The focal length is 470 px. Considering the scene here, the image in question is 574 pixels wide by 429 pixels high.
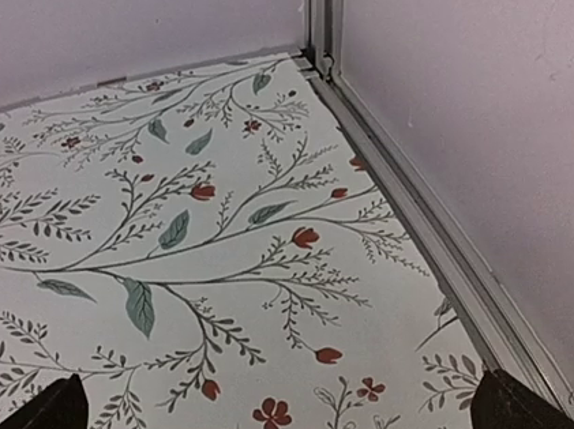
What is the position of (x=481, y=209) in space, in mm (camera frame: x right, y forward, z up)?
(129, 290, 2)

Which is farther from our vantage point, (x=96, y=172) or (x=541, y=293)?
(x=96, y=172)

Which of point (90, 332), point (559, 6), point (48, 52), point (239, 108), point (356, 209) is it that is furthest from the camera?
point (48, 52)

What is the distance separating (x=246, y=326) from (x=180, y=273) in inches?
1.95

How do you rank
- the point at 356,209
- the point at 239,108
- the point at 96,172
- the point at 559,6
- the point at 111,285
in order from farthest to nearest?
the point at 239,108, the point at 96,172, the point at 356,209, the point at 111,285, the point at 559,6

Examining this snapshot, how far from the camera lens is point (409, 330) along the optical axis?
8.76 inches

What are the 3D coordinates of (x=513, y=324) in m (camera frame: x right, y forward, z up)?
(0.126, 0.235, -0.064)

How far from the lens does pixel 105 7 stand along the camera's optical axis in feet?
1.216

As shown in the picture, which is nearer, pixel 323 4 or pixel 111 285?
pixel 111 285

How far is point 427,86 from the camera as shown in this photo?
12.54 inches

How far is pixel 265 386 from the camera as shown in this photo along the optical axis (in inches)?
8.06

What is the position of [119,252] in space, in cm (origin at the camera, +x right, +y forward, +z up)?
(-9.7, 25.8, -2.3)

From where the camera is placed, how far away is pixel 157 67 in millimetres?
433

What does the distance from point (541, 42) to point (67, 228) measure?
0.293m

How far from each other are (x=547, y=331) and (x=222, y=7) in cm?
38.4

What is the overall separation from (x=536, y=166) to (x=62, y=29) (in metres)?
0.400

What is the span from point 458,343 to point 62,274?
0.716ft

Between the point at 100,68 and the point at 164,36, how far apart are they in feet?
0.234

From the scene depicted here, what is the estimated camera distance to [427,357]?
0.211m

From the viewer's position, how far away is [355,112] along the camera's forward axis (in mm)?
384

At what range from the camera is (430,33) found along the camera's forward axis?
0.968 ft

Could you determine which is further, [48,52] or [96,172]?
[48,52]

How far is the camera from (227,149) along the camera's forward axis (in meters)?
0.320
